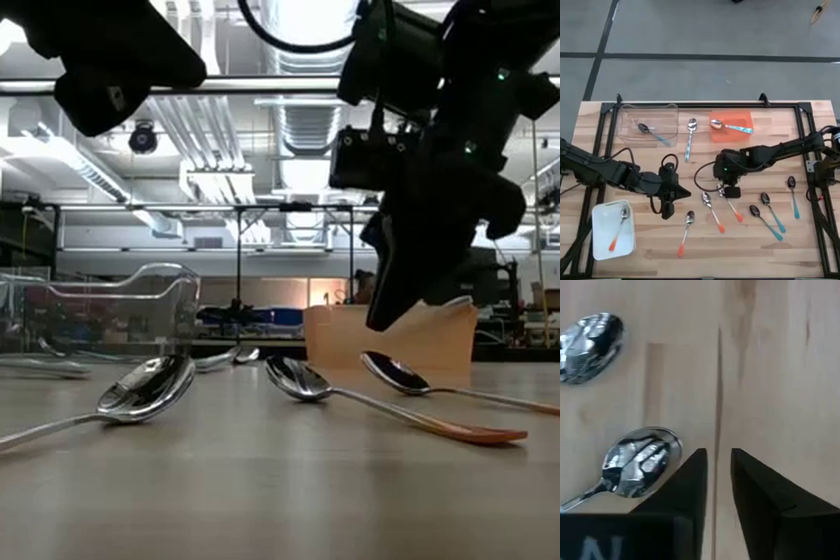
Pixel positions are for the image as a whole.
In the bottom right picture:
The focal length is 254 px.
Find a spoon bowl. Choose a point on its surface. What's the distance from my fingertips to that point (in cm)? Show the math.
Where the fingertips would meet: pixel (724, 460), depth ~ 10.9 cm
Spoon bowl: pixel (639, 458), depth ~ 12.8 cm
Ahead = object depth - fingertip depth = 12.8 - 10.9 = 1.9 cm
Right of the fingertips ~ -4.1 cm
Down from the fingertips ~ 0.2 cm
Straight-line distance = sqrt(ahead**2 + right**2 + down**2) = sqrt(1.9**2 + (-4.1)**2 + 0.2**2) = 4.5 cm
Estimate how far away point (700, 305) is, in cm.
15.6
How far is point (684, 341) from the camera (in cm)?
15.4
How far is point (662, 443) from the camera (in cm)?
12.6
